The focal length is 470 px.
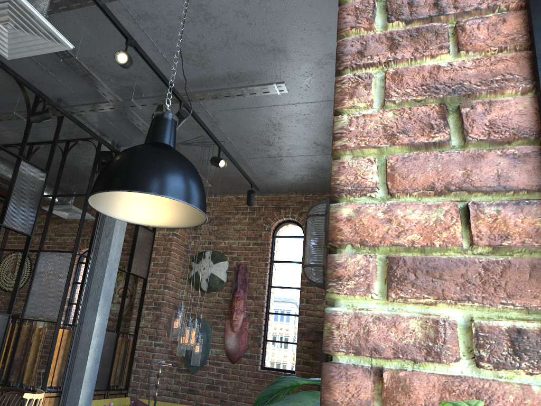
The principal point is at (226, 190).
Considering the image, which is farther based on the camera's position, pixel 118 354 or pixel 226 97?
pixel 118 354

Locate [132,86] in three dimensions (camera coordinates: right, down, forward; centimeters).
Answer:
(-78, -87, 389)

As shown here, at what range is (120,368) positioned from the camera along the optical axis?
17.0 ft

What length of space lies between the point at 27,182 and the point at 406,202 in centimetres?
392

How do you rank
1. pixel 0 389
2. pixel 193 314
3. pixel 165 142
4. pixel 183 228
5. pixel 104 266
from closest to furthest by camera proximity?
1. pixel 165 142
2. pixel 183 228
3. pixel 0 389
4. pixel 104 266
5. pixel 193 314

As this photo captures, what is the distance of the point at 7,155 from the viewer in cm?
574

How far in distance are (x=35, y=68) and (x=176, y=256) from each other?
2.86 meters

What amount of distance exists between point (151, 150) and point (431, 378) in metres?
1.57

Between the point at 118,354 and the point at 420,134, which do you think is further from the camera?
the point at 118,354

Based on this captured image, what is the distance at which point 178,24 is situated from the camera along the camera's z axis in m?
3.08

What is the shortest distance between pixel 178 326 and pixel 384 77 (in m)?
3.62

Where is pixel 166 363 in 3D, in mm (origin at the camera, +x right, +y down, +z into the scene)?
(-501, 1451, 3908)

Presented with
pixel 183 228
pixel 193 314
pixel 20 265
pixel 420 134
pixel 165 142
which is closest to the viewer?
pixel 420 134

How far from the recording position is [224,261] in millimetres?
5715

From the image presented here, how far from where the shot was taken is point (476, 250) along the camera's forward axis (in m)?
0.54

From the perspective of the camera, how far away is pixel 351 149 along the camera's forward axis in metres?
0.63

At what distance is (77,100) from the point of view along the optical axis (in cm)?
421

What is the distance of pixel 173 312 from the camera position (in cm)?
571

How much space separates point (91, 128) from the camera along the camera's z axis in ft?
15.5

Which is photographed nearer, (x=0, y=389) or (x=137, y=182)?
(x=137, y=182)

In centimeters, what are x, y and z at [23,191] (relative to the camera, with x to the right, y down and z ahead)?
(-172, 0, 396)

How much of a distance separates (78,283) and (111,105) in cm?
358

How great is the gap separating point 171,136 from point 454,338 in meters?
1.74
